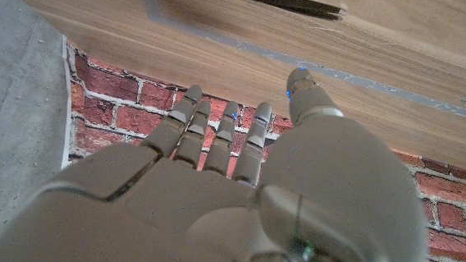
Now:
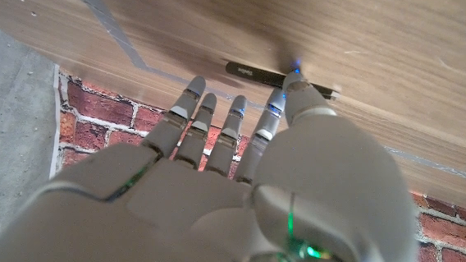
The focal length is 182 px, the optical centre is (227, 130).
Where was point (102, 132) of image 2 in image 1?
[109, 108]
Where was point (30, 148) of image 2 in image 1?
[43, 119]
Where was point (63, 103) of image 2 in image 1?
[72, 73]
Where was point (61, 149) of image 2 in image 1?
[73, 117]
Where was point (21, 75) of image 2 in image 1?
[32, 42]
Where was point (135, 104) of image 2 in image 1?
[140, 80]
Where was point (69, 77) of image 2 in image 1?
[75, 50]
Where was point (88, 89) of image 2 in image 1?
[93, 65]
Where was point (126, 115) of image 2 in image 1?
[132, 91]
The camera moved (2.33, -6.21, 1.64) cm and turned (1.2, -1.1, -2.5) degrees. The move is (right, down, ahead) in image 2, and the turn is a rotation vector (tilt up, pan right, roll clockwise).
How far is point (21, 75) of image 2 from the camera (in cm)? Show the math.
Same point in image 1: (32, 42)
Lens distortion: small, but non-square pixels can throw off triangulation
Estimated depth: about 30.6 cm
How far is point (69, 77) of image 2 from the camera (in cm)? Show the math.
Same point in image 1: (75, 50)
Lens distortion: small, but non-square pixels can throw off triangulation
Estimated depth: about 39.3 cm
